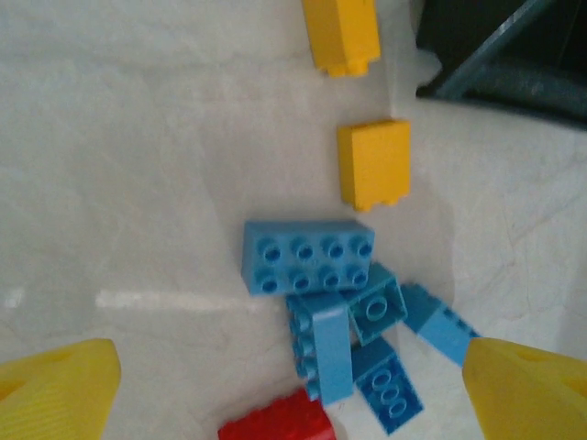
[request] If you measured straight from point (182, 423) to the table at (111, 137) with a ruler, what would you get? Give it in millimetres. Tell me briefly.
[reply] distance from point (182, 423) to the table at (111, 137) is roughly 163 mm
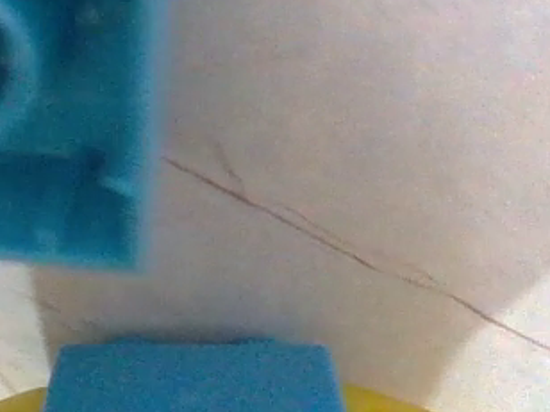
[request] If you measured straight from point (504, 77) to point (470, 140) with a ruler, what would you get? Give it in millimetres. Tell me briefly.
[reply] distance from point (504, 77) to point (470, 140) is roughly 7 mm
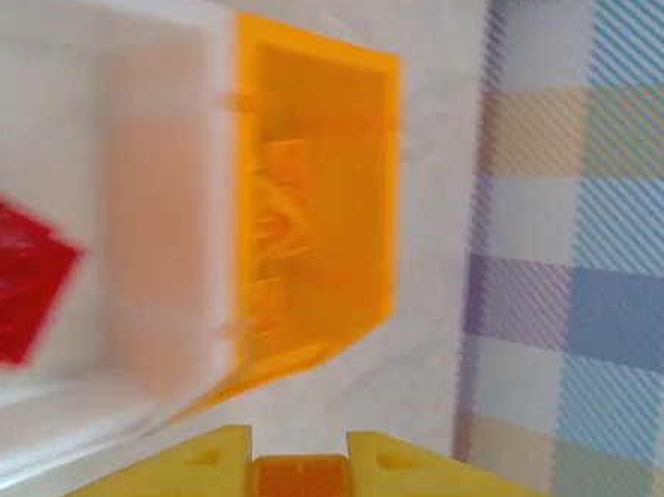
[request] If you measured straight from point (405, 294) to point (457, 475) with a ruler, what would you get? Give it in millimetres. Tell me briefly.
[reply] distance from point (405, 294) to point (457, 475) is roughly 424 mm
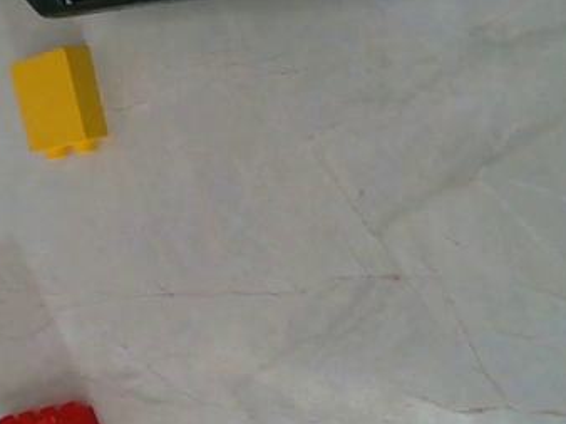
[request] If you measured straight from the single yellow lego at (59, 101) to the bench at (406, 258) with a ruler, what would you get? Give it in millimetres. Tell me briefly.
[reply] distance from the single yellow lego at (59, 101) to the bench at (406, 258) is roughly 147 mm
